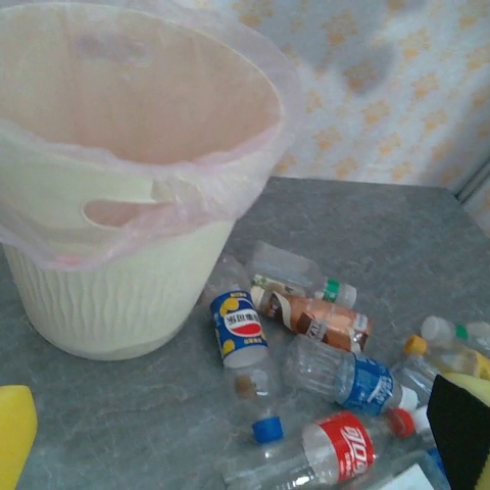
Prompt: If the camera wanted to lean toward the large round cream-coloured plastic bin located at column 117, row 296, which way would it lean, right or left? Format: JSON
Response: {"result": "left"}

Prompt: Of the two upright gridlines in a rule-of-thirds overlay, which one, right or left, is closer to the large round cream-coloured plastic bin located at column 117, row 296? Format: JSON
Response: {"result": "left"}

